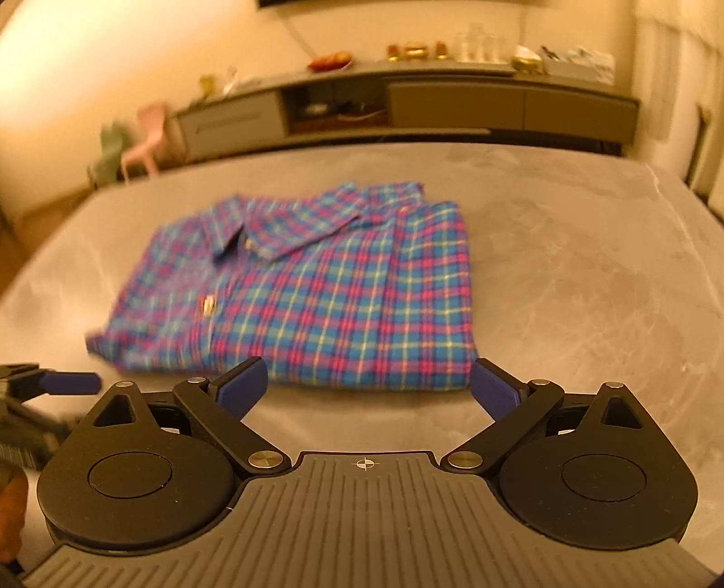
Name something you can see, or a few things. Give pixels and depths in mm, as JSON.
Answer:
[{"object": "grey table", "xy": [588, 281], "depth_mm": 263}, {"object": "pink chair", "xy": [155, 121], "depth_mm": 1720}, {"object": "long low cabinet", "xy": [407, 109], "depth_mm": 1309}]

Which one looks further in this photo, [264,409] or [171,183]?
[171,183]

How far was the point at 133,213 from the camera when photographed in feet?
1.66

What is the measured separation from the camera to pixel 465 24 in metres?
1.21

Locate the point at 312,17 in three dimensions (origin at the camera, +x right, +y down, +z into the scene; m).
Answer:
(-0.296, -1.431, 1.289)

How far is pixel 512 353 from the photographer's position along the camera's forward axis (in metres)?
0.23

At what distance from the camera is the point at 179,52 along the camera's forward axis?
1.43 meters

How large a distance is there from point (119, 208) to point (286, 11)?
149.2cm

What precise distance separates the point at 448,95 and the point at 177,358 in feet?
4.67

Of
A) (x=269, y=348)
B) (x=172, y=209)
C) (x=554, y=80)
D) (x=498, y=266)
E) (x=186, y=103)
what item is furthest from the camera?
(x=186, y=103)

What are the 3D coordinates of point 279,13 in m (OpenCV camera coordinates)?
(-0.477, -1.483, 1.275)

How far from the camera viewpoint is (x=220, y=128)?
4.893ft

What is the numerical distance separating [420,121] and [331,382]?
4.639 ft

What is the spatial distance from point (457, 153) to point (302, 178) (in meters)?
0.23

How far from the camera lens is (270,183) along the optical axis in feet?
1.52

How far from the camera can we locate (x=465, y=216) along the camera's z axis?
1.134 feet

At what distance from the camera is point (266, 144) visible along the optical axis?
154.2cm

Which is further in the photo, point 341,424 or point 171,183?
point 171,183
